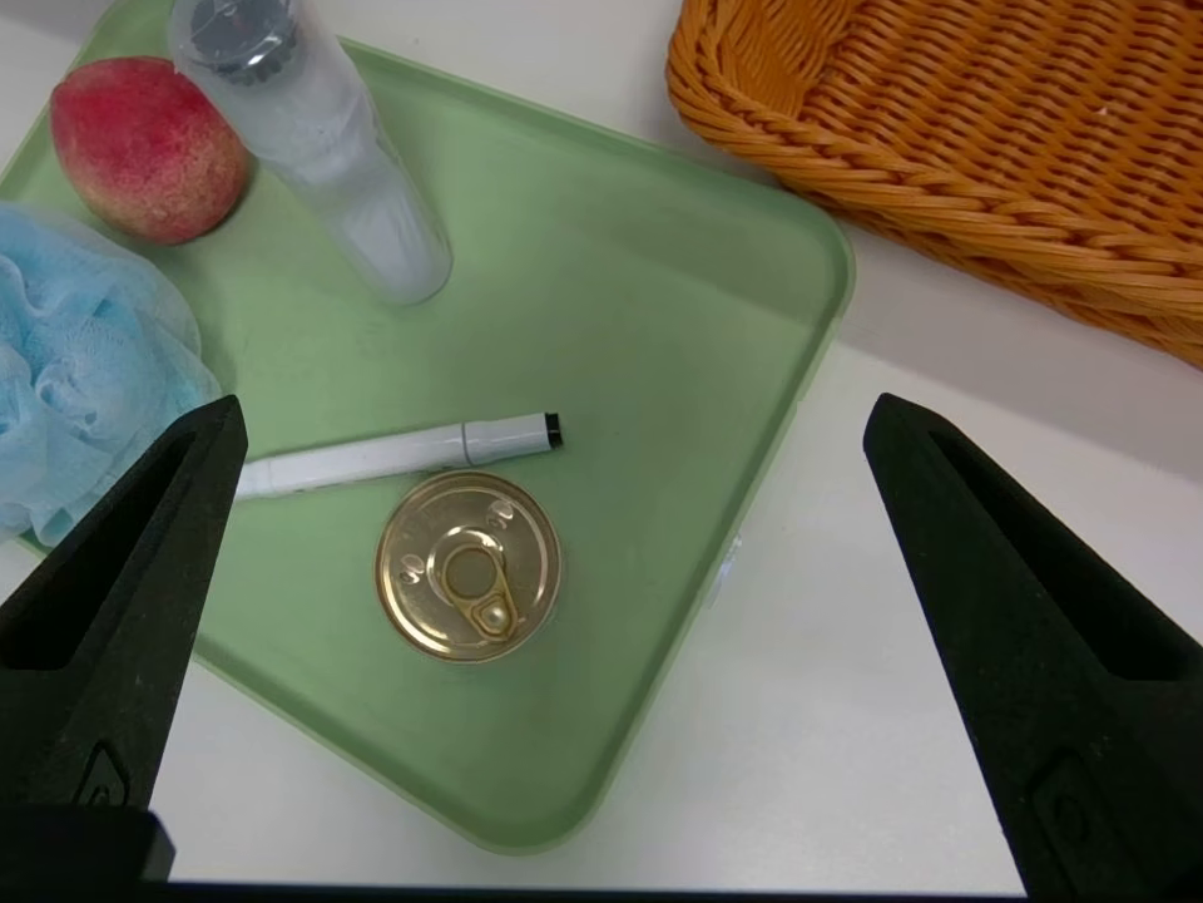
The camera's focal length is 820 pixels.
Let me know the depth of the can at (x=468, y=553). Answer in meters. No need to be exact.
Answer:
0.28
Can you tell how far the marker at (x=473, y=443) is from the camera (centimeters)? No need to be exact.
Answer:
31
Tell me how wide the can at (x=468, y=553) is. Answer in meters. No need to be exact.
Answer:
0.07
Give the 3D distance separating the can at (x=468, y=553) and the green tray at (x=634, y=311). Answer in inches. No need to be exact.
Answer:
5
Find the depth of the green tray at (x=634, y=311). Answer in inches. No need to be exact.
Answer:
13
